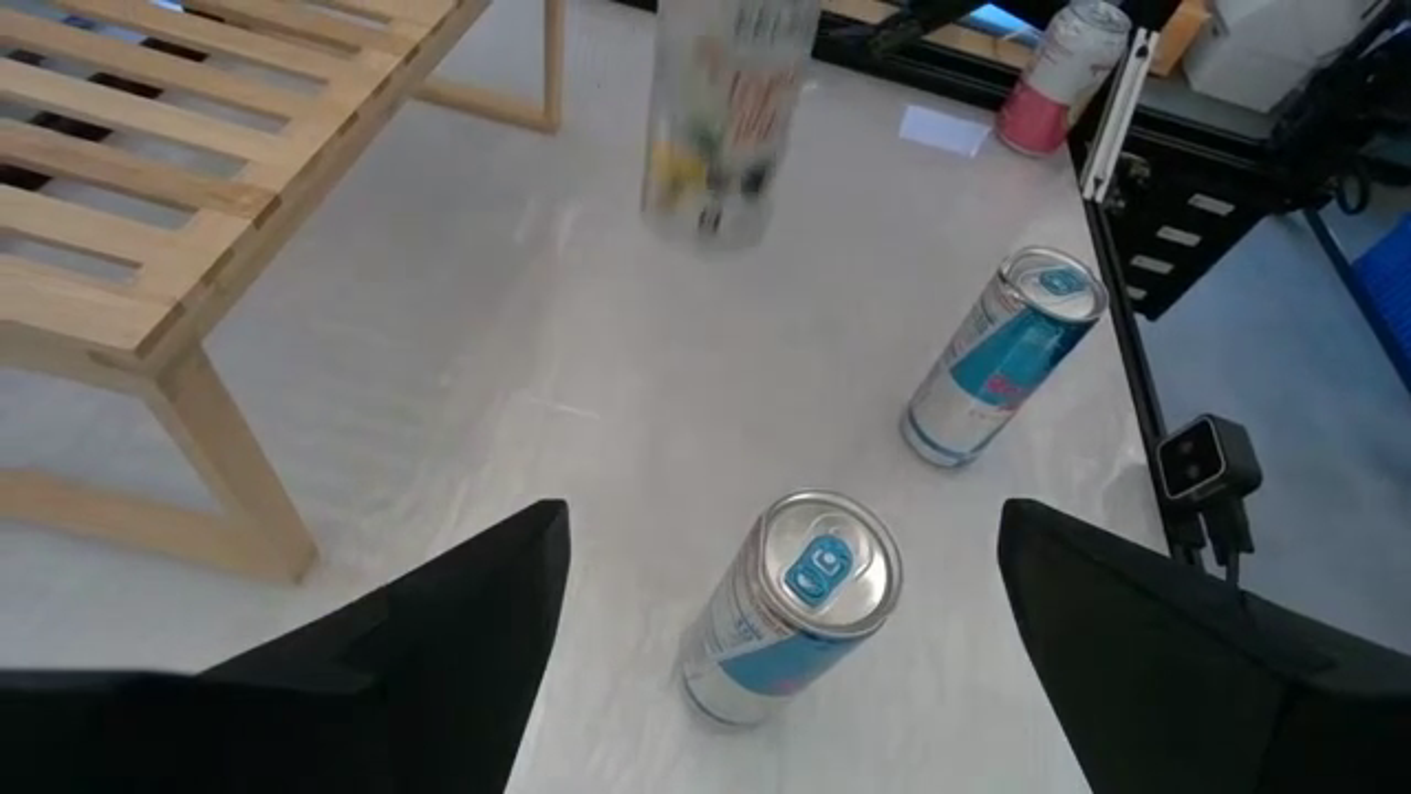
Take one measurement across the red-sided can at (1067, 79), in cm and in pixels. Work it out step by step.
Actual size: about 5.8 cm
Endpoints: (1034, 57), (1089, 94)
Apparent size = sqrt((1089 - 1034)^2 + (94 - 57)^2) = 66 px
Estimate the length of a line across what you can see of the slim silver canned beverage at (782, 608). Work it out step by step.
Actual size: about 4.8 cm
Endpoints: (728, 572), (847, 652)
Apparent size = sqrt((847 - 728)^2 + (652 - 572)^2) = 143 px
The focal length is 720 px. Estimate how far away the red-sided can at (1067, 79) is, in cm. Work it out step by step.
Distance from the camera = focal length * actual size / apparent size = 720 * 5.8 / 66 = 63.3 cm
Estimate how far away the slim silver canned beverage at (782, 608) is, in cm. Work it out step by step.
Distance from the camera = focal length * actual size / apparent size = 720 * 4.8 / 143 = 24.2 cm
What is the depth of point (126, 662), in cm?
28.8
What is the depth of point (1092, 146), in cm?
66.9
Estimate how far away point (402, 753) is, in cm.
6.3
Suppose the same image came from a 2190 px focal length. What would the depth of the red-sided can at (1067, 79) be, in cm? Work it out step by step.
Distance from the camera = focal length * actual size / apparent size = 2190 * 5.8 / 66 = 192.5 cm
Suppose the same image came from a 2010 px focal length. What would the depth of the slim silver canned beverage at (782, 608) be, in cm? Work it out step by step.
Distance from the camera = focal length * actual size / apparent size = 2010 * 4.8 / 143 = 67.5 cm
